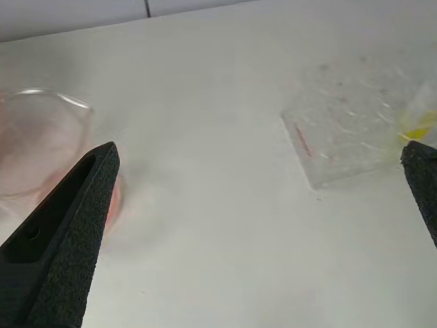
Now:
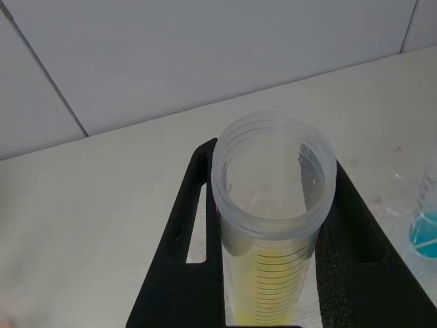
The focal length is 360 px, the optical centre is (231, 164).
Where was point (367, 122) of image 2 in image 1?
[414, 27]
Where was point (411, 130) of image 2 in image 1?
out of view
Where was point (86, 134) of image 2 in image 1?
[149, 14]
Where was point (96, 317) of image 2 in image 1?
[192, 169]
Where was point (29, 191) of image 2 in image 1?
[101, 63]
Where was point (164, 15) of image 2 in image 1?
out of view
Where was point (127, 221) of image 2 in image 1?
[206, 93]
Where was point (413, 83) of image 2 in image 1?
out of view
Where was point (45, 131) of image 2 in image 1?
[113, 5]
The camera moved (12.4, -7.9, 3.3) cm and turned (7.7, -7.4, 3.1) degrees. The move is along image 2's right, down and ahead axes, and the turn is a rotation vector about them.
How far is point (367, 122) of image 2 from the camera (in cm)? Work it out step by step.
Match in image 1: (414, 27)
Lens distortion: small
Corrected for the turn = (414, 27) rotated by (-7.7, 7.4, -3.1) degrees = (460, 61)
Disparity in x = 460 − 367 = 93 px
Pixels from centre = 460 − 231 = 229 px
Depth = (focal length × move right − pixels from centre × move ahead) / disparity = (360 × 12.4 − 229 × 3.3) / 93 = (4464 − 755.7) / 93 = 3708.3 / 93 = 39.9 cm
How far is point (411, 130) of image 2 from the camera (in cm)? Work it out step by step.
Match in image 1: out of view, so can't triangulate
Estimated depth ≈ 38.2 cm
